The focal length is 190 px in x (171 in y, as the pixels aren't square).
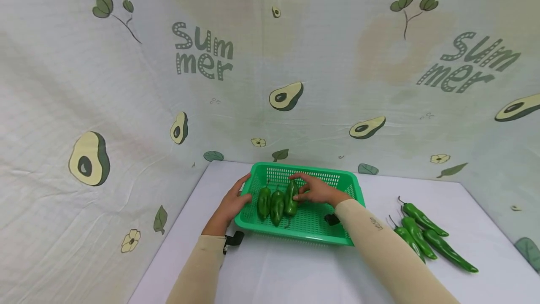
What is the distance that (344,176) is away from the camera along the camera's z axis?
64.7 centimetres

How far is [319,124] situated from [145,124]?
1.554 ft

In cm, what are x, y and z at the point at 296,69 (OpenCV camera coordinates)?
(6.7, -22.9, 48.1)

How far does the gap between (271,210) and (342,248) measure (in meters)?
0.234

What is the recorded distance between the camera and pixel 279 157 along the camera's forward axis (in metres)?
0.765

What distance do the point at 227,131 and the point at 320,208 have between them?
44.0 centimetres

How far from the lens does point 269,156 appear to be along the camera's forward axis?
30.24 inches

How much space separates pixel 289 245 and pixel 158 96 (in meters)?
0.567

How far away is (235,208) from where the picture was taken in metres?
0.505

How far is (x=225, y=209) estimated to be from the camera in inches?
19.62

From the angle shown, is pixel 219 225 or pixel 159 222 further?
pixel 159 222

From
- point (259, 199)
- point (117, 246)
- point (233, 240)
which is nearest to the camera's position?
point (117, 246)

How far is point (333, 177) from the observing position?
0.677 metres

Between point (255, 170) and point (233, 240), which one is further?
point (255, 170)

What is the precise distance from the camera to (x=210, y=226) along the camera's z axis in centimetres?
47.5

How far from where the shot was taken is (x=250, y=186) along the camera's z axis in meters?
0.613

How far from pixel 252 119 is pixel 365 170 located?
0.500m

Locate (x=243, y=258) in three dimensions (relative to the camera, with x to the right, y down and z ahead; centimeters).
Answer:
(-7.1, 31.9, 52.3)

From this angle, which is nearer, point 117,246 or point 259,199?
point 117,246

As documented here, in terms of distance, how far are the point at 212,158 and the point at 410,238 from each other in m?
0.727

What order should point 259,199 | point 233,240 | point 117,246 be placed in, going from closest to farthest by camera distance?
point 117,246
point 233,240
point 259,199

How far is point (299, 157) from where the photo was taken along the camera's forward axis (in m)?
0.754

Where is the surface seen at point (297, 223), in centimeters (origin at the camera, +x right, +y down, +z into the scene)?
(8.7, 24.5, 59.6)
